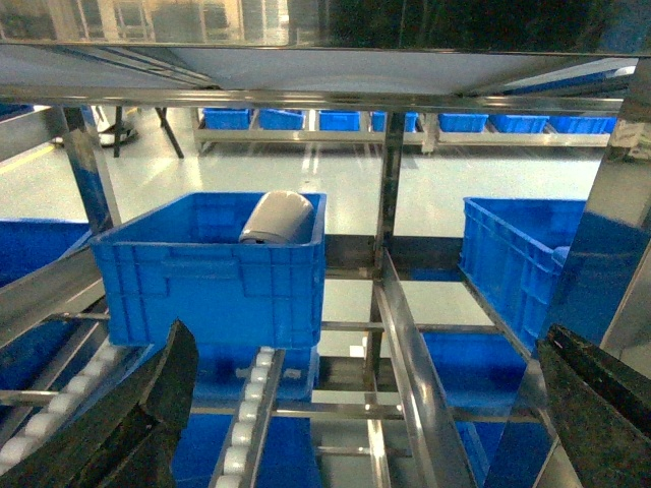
Estimate depth: the surface at x=94, y=364. -> 58.1 centimetres
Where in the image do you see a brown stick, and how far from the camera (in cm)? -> I'd need a view that shows the brown stick, and this one doesn't.
Which one is more distant from the lens: the roller rails at x=249, y=418 or the surface at x=121, y=419? -> the roller rails at x=249, y=418
